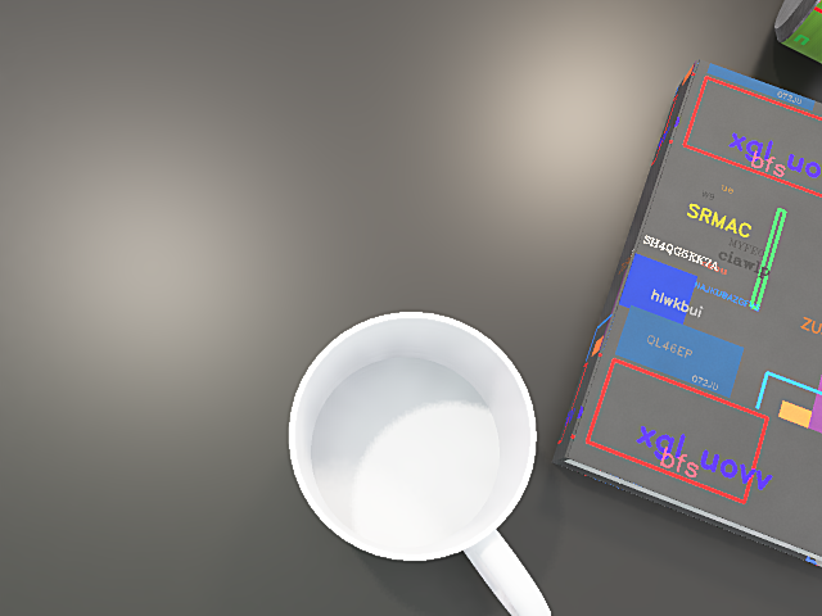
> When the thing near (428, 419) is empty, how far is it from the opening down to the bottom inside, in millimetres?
61
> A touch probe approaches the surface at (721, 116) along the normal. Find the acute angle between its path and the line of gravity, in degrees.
0
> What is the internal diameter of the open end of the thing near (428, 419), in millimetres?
76
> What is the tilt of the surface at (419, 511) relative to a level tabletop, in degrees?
0
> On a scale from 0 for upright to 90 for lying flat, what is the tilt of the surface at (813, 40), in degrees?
8
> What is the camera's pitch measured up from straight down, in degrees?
15
